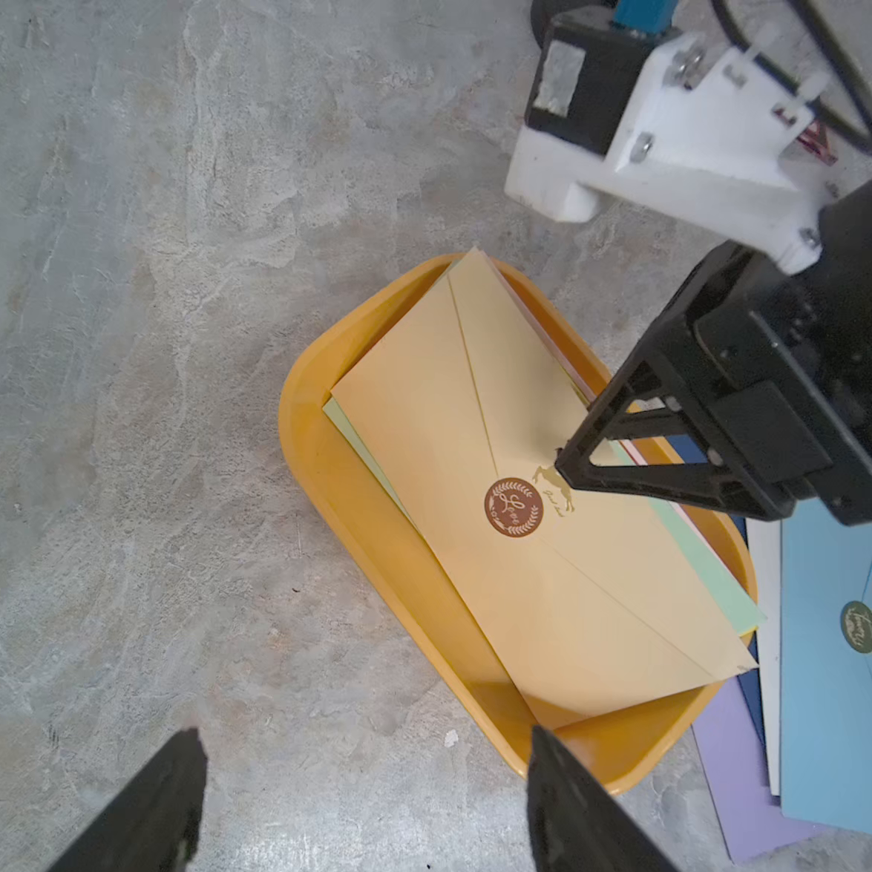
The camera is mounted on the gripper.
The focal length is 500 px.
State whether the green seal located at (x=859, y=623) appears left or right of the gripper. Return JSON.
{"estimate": "right"}
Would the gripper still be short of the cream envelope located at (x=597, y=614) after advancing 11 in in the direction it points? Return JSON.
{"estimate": false}
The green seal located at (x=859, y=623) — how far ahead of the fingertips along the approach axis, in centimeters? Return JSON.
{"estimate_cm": 18.2}
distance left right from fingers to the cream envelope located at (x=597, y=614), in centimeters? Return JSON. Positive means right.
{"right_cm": 12.0}
